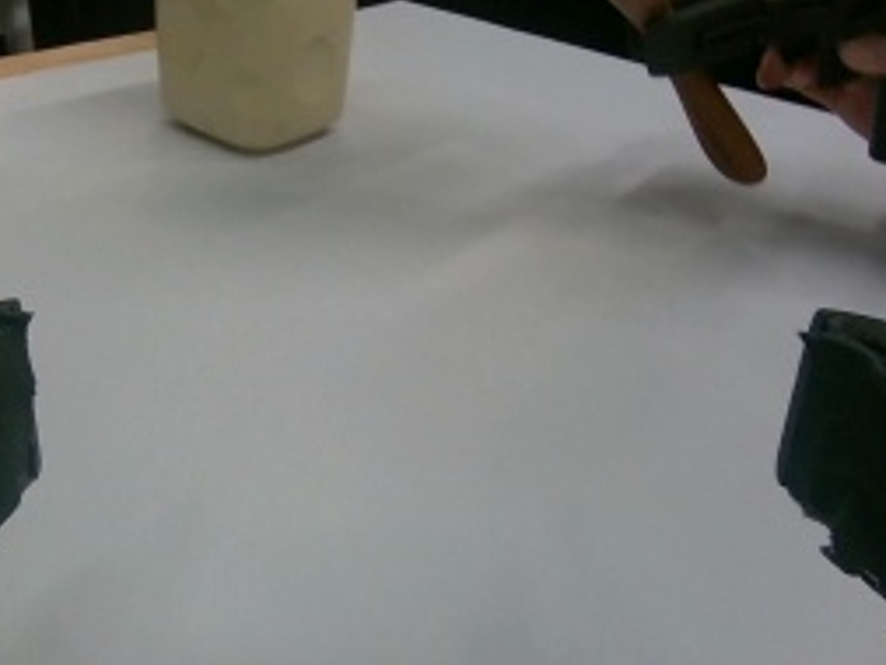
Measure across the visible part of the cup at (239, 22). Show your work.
Physical size ≈ 9.7 cm
Edge pixels: (159, 22), (351, 22)
Size in pixels = 351 − 159 = 192 px
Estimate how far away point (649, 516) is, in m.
0.214
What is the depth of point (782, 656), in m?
0.181
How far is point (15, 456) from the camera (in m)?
0.086
